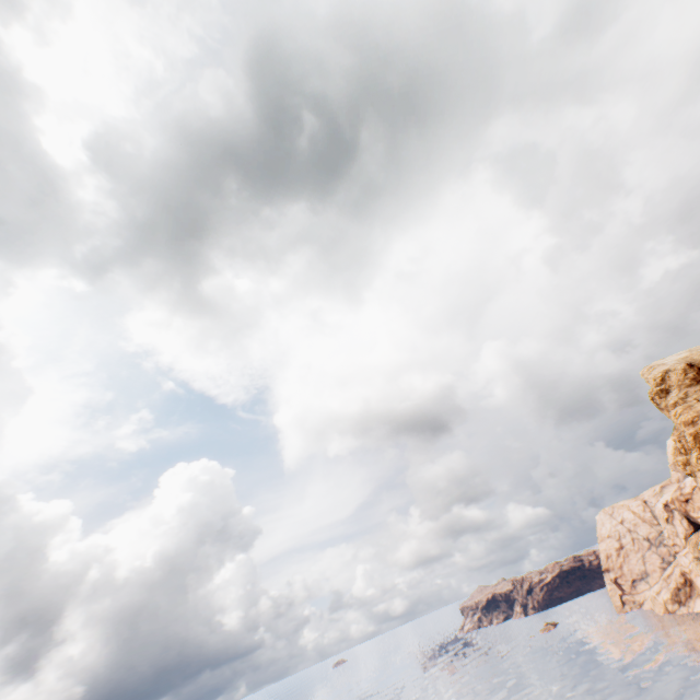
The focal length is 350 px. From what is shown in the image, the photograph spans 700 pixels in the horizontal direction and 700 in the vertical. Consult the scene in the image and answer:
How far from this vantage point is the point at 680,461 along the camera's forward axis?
4944 cm

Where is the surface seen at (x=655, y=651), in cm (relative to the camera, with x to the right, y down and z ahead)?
(6867, 6769, 7862)

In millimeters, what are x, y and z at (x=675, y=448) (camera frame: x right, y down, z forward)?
(47298, 14388, 50875)

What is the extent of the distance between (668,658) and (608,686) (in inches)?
545

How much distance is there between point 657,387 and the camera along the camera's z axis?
5597 centimetres

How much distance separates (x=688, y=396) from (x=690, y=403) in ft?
8.06

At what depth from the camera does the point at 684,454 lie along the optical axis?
48.8 meters

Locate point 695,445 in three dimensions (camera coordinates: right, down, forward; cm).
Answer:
(4338, 1203, 4400)

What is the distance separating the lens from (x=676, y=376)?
53875mm

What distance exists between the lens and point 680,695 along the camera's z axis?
59.3 meters

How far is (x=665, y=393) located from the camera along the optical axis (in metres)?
55.2

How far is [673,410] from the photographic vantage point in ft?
167

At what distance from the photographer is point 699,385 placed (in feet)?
168

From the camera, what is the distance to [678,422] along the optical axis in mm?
49562
